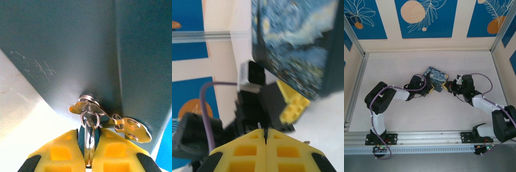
Q: Find the left/right offset of the painted tin seen at (x=294, y=43) relative to the tips of the gripper.
A: It's 1.0 in right.
Q: how far from the key seen at (x=259, y=125) are the gripper tips right now
A: Around 4.0 in, I'd say.
Q: In the direction the fingers point, how far is the painted tin seen at (x=294, y=43) ahead of the jaws?
A: 2.8 in.
